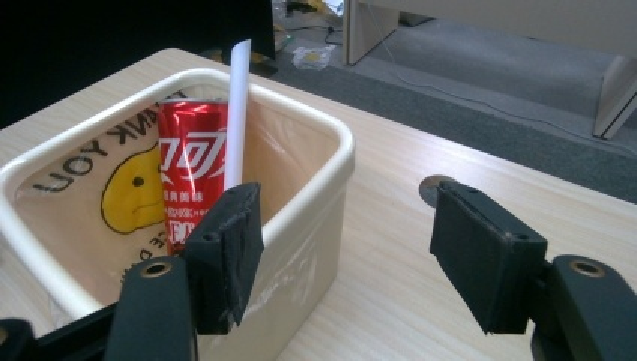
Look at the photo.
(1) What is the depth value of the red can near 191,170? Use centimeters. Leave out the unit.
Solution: 21.6
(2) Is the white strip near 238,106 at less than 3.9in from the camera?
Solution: No
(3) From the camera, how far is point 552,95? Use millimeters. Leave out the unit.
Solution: 1538
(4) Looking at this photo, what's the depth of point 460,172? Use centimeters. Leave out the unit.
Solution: 36.3
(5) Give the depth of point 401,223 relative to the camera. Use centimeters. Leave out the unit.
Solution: 32.0
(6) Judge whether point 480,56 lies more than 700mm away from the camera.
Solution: Yes
